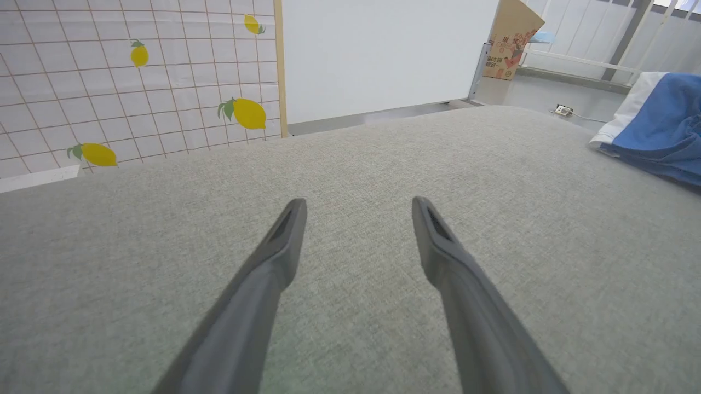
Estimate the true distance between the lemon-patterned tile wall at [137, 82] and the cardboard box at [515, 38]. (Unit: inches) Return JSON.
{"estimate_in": 105.6}
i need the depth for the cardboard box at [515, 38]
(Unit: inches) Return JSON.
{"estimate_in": 86.6}
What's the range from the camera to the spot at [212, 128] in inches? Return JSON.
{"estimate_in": 26.4}
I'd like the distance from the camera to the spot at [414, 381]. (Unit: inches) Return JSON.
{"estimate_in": 3.6}
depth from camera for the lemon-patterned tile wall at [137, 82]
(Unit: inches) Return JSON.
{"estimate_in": 21.2}
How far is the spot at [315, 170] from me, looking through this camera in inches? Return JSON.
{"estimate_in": 8.2}
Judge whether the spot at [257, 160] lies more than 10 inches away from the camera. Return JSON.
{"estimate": false}
